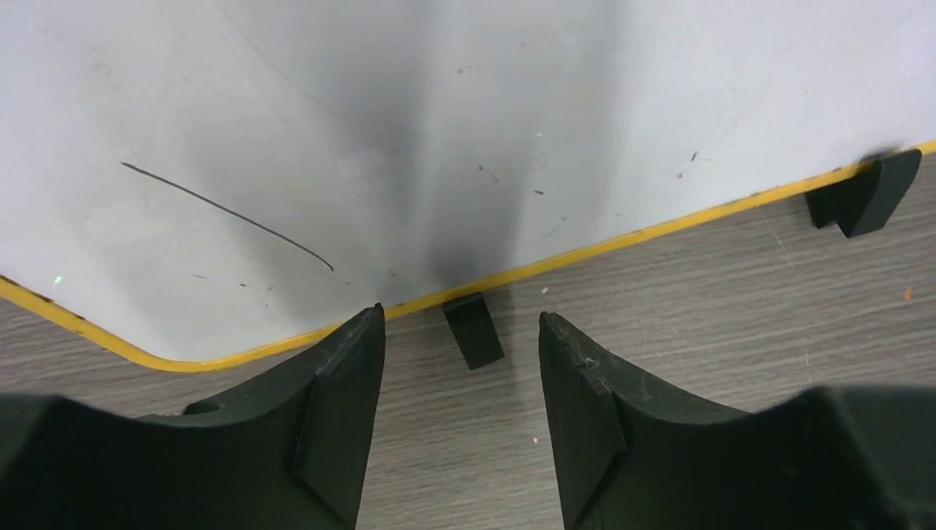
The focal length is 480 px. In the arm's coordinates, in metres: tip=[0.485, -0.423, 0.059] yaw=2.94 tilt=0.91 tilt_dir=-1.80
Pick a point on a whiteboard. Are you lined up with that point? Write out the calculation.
Whiteboard: pixel (437, 138)
Spot straight below the gripper: (459, 322)
Error right in the image ≈ -0.005 m
Error up in the image ≈ 0.045 m
Image right, in the arm's axes = (cos(yaw), sin(yaw)) = (cos(2.94), sin(2.94)) = (-0.980, 0.200)
Image up, in the arm's axes = (-sin(yaw), cos(yaw)) = (-0.200, -0.980)
Move = error right × image right + error up × image up = -0.005 × (-0.980, 0.200) + 0.045 × (-0.200, -0.980) = (-0.004, -0.045) m
Target = tip + move = (0.485, -0.423) + (-0.004, -0.045) = (0.481, -0.468) m
Length of the move = √((-0.004)² + (-0.045)²) = 0.045 m
Lined up (within 0.02 m)? 0.045 ≥ 0.02, so no
